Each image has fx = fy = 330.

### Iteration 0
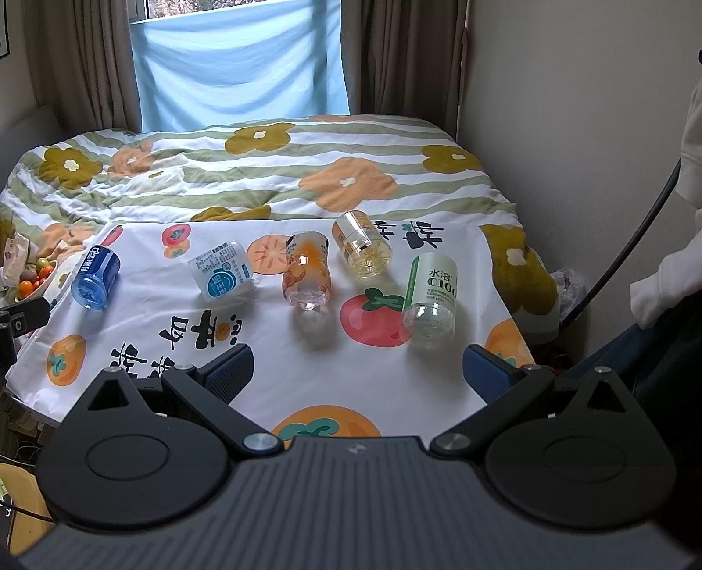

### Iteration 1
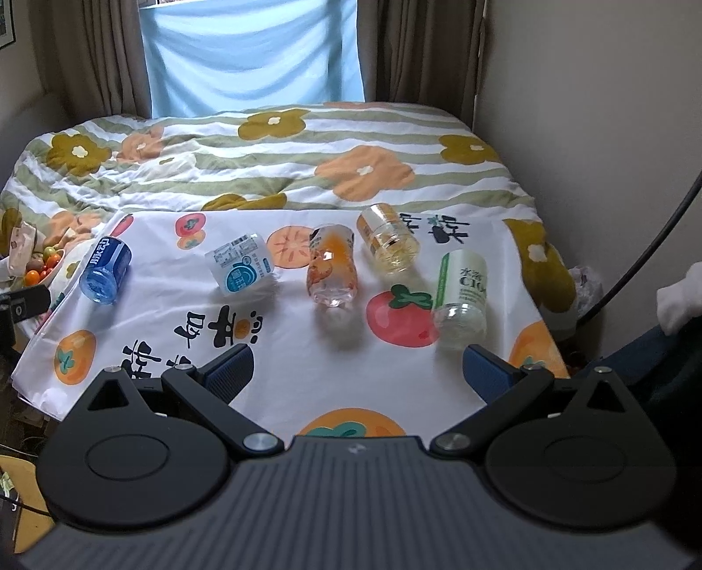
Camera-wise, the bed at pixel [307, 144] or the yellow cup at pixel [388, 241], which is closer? Between the yellow cup at pixel [388, 241] and the bed at pixel [307, 144], the nearer to the camera turns out to be the yellow cup.
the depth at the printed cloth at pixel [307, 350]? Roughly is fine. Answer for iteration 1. From where the picture was taken, the printed cloth at pixel [307, 350] is about 0.36 m away.
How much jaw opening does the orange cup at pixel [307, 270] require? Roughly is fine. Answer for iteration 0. The real width of the orange cup at pixel [307, 270] is roughly 0.05 m.
